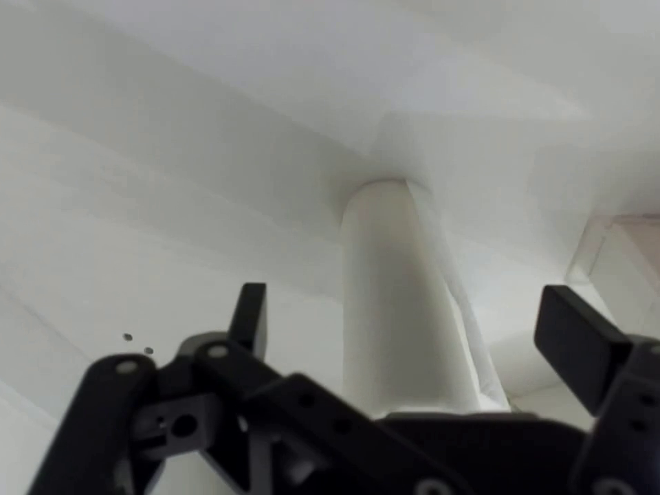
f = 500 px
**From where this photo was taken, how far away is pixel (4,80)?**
45.6 centimeters

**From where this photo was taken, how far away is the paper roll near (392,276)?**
39.0 centimeters

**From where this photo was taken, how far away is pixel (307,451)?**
8.1 centimeters

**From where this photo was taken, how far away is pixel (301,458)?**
8.5 centimeters

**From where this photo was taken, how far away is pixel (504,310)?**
62.2 centimeters

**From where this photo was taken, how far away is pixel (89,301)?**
61.8 centimeters

